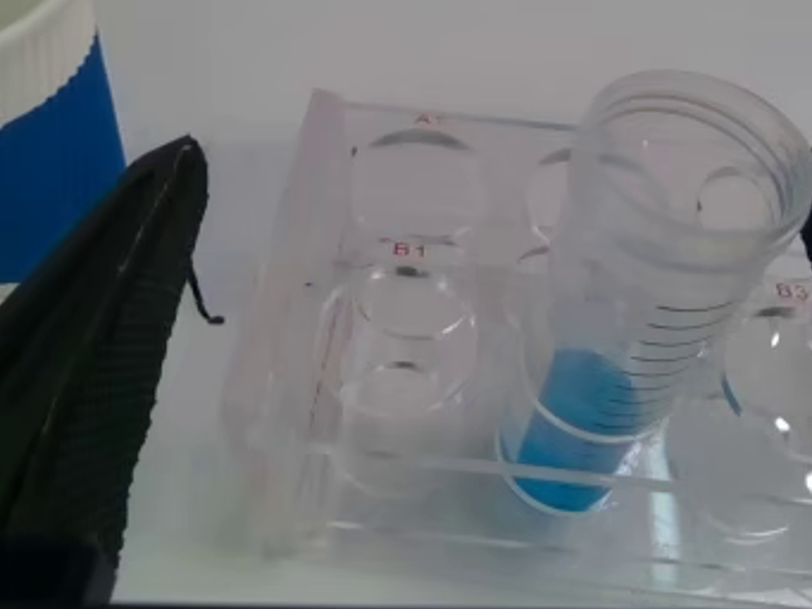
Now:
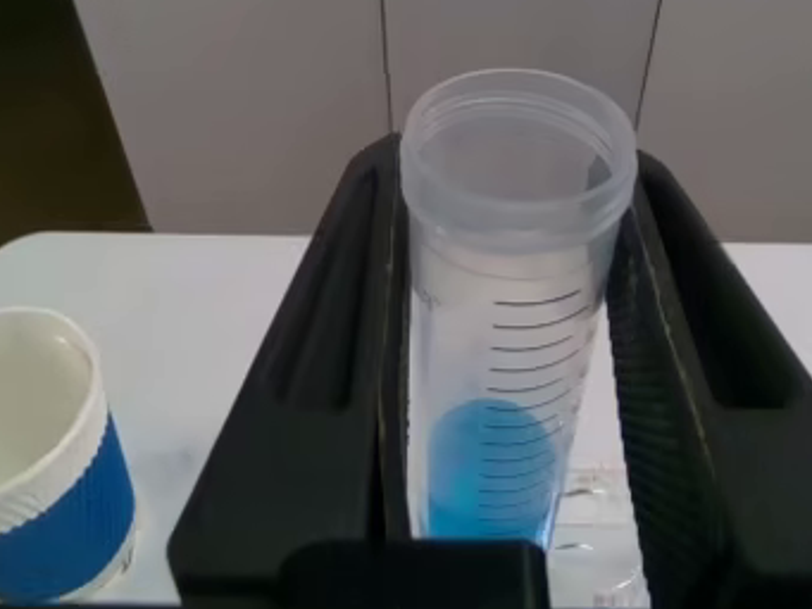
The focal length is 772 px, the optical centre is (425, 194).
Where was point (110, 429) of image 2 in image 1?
[96, 52]
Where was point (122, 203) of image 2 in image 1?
hidden
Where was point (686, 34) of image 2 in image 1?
out of view
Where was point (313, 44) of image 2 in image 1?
out of view
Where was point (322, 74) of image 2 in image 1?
out of view
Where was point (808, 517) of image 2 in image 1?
on the gripper
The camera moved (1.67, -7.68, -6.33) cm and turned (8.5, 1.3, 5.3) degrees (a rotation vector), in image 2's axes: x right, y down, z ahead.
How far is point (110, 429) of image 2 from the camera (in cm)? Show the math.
In image 1: (96, 52)
Lens distortion: small
Without the rotation = (96, 52) rotated by (-8.5, -1.3, -5.3) degrees = (73, 199)
Parallax in y = 199 - 429 = -230 px
Pixels from centre = 199 - 194 = 5 px
Depth = (focal length · move down - pixels from centre · move ahead) / parallax = (772 · (-7.68) - 5 · (-6.33)) / (-230) = (-5928.96 - (-31.65)) / (-230) = -5897.31 / (-230) = 25.6 cm
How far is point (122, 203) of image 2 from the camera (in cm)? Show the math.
In image 1: hidden, so can't triangulate
Depth by eye ≈ 161.0 cm
